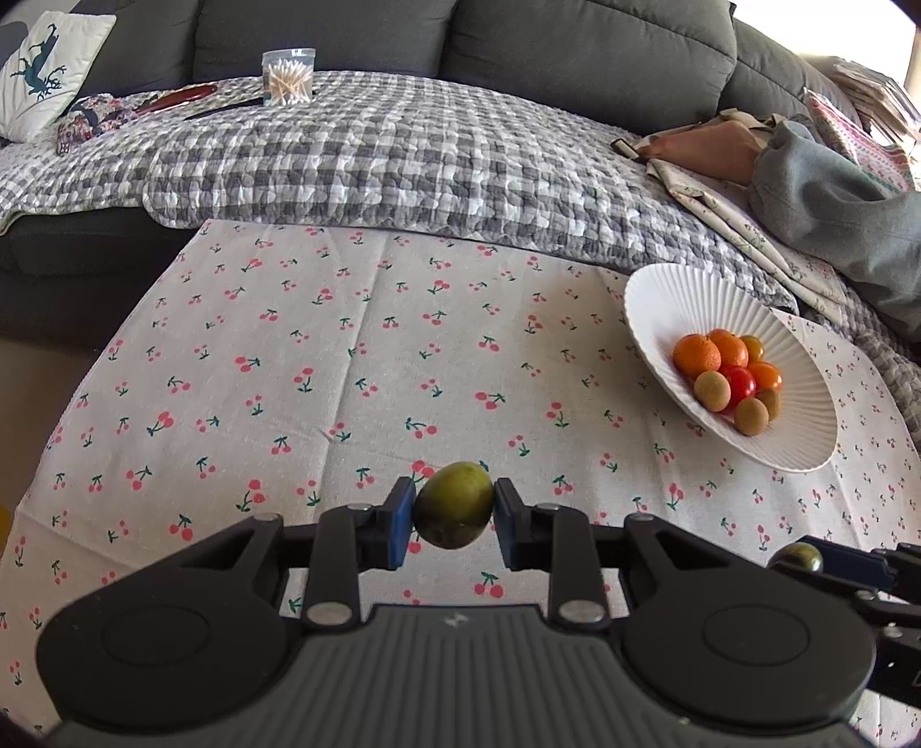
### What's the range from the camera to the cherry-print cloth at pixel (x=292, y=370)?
~250 mm

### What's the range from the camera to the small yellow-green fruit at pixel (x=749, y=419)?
~236 mm

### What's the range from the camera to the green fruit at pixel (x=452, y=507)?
~133 mm

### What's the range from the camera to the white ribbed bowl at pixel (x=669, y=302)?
~319 mm

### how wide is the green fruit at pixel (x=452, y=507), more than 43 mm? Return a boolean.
false

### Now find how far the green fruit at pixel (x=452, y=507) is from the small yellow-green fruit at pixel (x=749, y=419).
~223 mm

